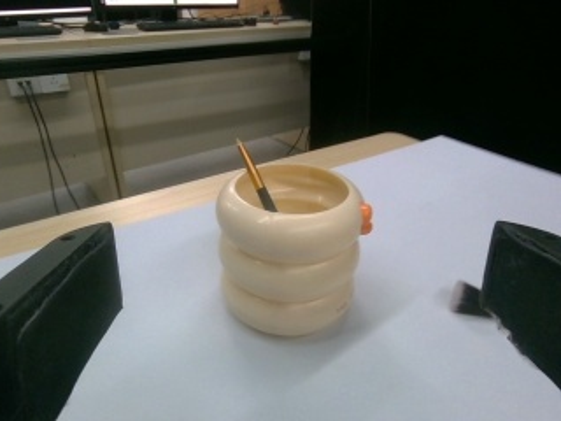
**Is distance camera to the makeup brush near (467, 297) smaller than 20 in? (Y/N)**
Y

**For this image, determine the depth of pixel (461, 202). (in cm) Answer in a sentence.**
In this image, the depth of pixel (461, 202) is roughly 45.6 cm.

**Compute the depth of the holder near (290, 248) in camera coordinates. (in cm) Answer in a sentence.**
The estimated depth of the holder near (290, 248) from the camera is 22.8 cm.

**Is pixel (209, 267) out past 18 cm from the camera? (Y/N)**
Y

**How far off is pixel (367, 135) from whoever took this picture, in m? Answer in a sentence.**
The distance between the lens and pixel (367, 135) is 1.597 m.

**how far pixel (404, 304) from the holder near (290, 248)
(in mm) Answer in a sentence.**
In the real scene, pixel (404, 304) and the holder near (290, 248) are separated by 131 mm, point to point.

